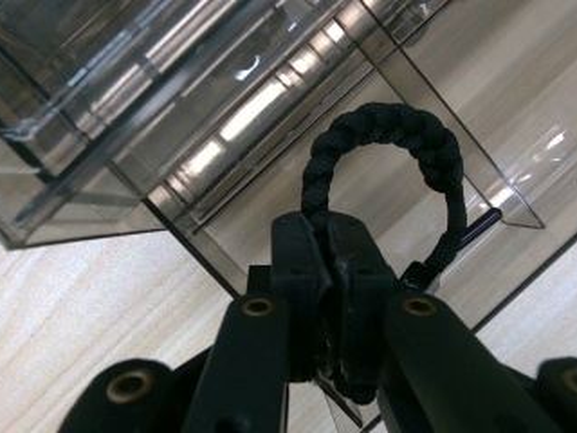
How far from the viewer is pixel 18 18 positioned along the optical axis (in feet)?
0.50

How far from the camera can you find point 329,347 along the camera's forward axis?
0.09 meters

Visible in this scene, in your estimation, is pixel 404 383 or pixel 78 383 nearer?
pixel 404 383

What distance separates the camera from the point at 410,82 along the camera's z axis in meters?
0.16

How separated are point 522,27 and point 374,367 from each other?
153 millimetres

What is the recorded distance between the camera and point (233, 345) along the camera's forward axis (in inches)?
2.44

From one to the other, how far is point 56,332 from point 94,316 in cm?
1.6

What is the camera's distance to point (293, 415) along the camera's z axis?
0.15 m

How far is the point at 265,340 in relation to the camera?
0.208ft

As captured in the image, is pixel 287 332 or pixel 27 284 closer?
pixel 287 332

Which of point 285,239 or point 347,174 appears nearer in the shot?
point 285,239

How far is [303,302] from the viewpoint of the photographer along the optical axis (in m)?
0.08

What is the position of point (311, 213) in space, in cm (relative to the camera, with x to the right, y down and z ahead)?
(0.6, -0.1, 10.8)

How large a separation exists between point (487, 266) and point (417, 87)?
0.08 meters

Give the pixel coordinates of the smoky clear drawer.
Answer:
[534,136]

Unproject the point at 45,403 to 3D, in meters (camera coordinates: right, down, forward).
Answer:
(-0.096, 0.074, 0.152)

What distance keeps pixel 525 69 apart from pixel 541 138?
0.093ft

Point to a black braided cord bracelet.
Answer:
[383, 157]

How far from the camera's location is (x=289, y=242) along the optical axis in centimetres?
9.3
